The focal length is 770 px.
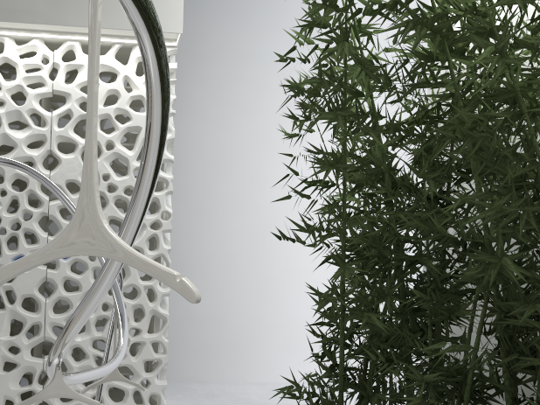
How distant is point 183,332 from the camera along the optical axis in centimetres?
853

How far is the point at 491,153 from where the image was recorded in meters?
2.68

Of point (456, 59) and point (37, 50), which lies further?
point (37, 50)

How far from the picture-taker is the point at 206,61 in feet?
28.8

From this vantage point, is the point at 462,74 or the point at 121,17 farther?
the point at 121,17

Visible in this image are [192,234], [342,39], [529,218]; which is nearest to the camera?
[529,218]

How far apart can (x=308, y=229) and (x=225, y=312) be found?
17.5ft

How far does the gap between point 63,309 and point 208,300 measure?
2.11 m

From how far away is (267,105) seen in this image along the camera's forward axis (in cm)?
889

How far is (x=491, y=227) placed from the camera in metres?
3.54

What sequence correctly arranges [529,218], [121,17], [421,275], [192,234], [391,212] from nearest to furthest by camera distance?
[529,218] < [391,212] < [421,275] < [121,17] < [192,234]

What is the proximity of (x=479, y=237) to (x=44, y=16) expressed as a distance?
13.0 ft

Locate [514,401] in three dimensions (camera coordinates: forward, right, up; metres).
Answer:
(3.29, 1.02, -0.84)

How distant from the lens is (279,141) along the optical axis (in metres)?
8.89

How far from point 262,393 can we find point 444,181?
4.97 m

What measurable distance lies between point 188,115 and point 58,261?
305 centimetres

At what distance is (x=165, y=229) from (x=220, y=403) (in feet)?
6.55

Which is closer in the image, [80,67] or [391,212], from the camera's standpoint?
[391,212]

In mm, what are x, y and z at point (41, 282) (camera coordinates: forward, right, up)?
(6095, -1838, -638)

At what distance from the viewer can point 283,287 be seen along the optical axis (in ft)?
28.9

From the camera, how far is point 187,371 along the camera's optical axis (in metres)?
8.50

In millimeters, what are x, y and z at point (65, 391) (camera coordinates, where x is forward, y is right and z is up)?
(2963, -801, -742)

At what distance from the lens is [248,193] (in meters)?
8.79
